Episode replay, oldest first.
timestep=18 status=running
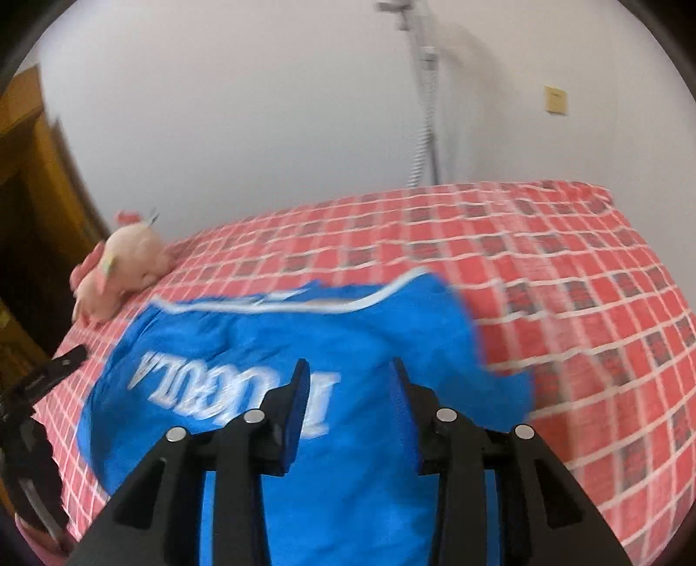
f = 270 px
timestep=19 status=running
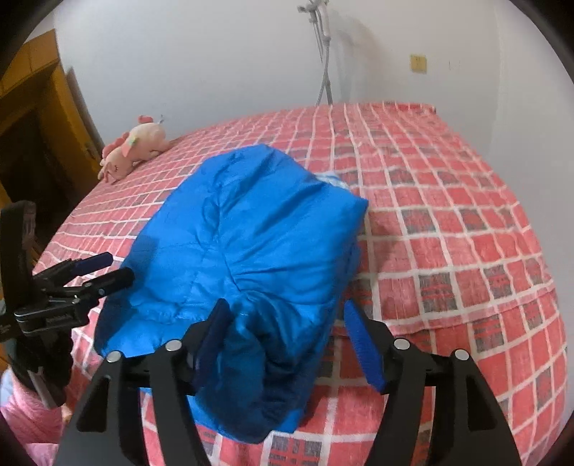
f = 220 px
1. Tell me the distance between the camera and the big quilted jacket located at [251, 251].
about 14.6 cm
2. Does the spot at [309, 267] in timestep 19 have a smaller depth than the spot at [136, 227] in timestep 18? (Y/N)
Y
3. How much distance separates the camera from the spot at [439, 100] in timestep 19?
about 74.6 cm
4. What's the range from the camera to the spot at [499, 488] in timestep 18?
about 5.5 cm
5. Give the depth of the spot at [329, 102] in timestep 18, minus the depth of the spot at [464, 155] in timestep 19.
32.5 cm
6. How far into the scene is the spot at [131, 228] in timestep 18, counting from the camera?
about 43.7 cm
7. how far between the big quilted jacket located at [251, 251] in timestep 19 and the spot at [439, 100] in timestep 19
about 125.2 cm
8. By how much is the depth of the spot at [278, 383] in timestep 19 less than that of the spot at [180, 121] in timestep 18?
60.4 cm
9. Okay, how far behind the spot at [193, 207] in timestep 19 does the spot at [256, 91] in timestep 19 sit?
about 75.9 cm
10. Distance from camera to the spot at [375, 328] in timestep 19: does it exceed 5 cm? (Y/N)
Y
